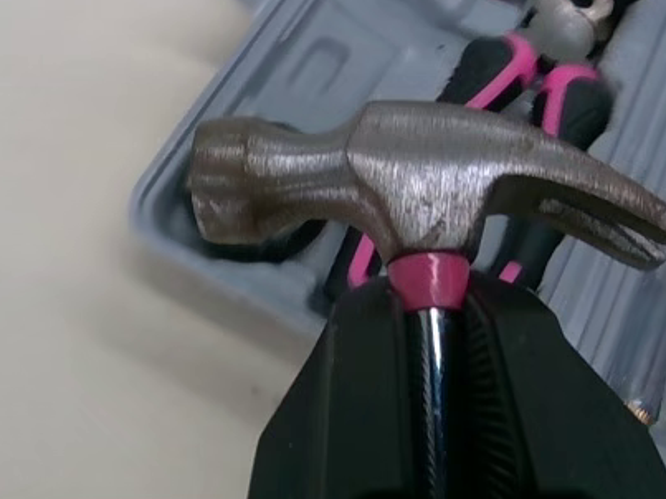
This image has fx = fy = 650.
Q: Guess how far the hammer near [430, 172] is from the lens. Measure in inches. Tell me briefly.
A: Close to 3.8 inches.
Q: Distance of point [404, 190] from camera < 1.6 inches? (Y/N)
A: N
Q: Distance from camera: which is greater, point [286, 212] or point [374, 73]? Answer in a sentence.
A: Point [374, 73] is deeper.
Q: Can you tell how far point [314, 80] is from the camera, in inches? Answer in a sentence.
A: Point [314, 80] sits about 8.5 inches away.
